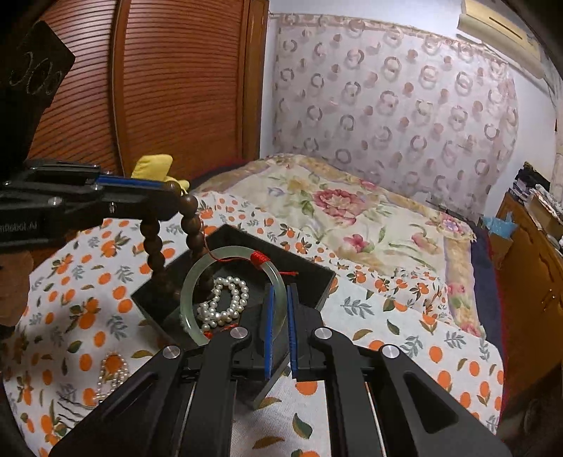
Quick one: how much further out is the surface at (157, 78) than the surface at (387, 398) (millimetres)? Answer in a sentence.
Answer:
The range offset of the surface at (157, 78) beyond the surface at (387, 398) is 535 mm.
Quick one: how much further out is the surface at (170, 226) than the surface at (217, 391) (millimetres)? Answer in a sentence.
Answer:
The range offset of the surface at (170, 226) beyond the surface at (217, 391) is 264 mm.
Quick one: how much further out is the surface at (273, 103) than the surface at (210, 362) (millimetres)? Answer in a sentence.
Answer:
The range offset of the surface at (273, 103) beyond the surface at (210, 362) is 1830 mm.
If you measured straight from the surface at (273, 103) to the surface at (387, 398) with a ruler, what would you get (millimetres)? Answer in a sentence.
Answer:
The surface at (273, 103) and the surface at (387, 398) are 2319 mm apart.
how far between the surface at (217, 391) and the surface at (170, 226)
In millimetres, please. Answer in a sentence.
Answer:
The Euclidean distance from the surface at (217, 391) to the surface at (170, 226) measures 313 mm.
